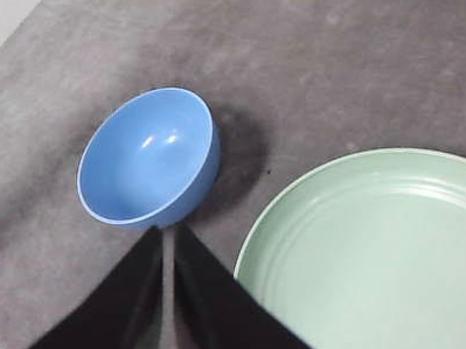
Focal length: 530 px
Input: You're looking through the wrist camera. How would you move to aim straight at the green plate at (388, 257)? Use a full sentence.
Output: Before approaching the green plate, the arm must first move 144 mm to the right and 138 mm down.
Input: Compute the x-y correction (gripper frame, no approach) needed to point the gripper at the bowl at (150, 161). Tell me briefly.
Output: Shift 15 mm to the left and 151 mm down.
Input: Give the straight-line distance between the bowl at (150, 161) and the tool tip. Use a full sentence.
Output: From the end effector fingertips to the bowl it is 381 mm.
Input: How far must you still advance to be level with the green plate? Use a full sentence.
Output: Along the tool axis, the green plate sits beyond the tool tip by 183 mm.
